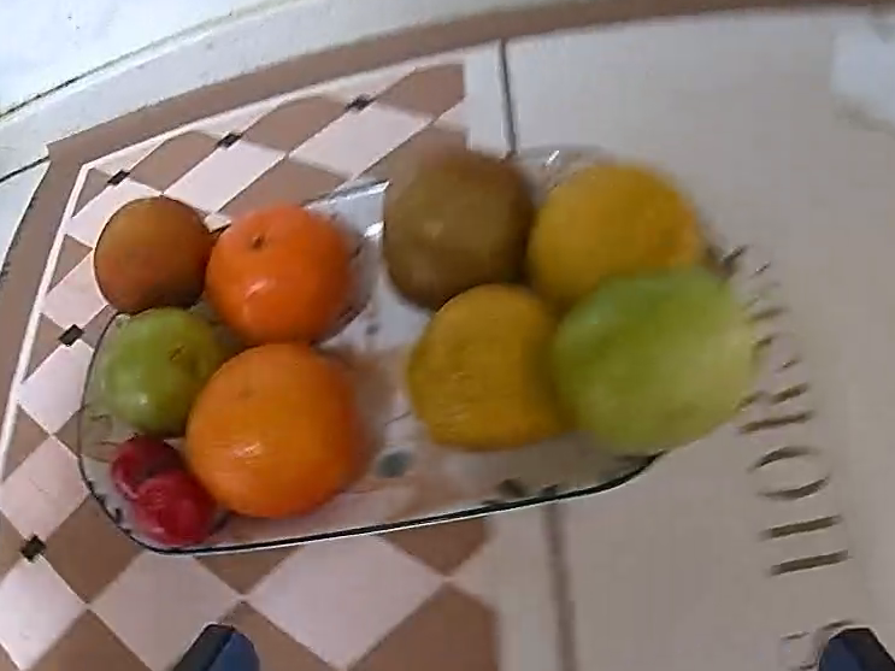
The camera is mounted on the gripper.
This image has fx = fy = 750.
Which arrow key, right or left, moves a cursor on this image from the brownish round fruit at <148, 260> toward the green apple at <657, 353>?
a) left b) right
b

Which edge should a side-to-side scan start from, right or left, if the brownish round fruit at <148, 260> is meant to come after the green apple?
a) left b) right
b

